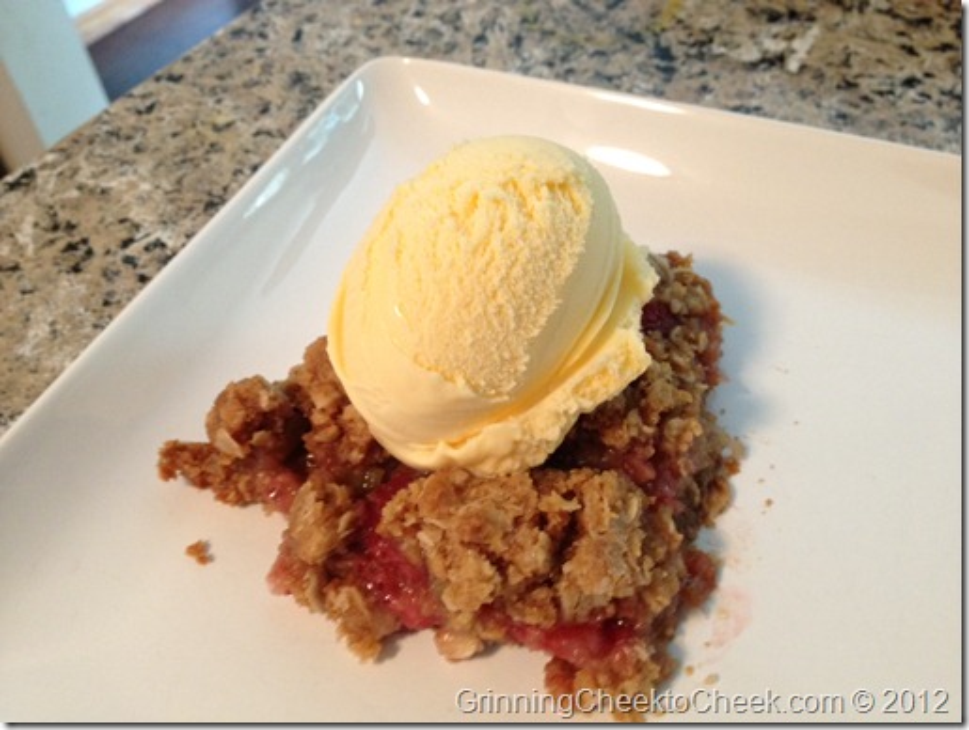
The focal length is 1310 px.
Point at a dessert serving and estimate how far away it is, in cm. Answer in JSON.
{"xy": [492, 426], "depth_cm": 21.8}
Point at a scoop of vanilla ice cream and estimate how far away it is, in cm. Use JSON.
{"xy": [490, 307], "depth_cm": 21.4}
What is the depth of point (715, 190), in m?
0.28
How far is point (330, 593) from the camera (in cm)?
21.8
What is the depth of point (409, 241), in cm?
21.9
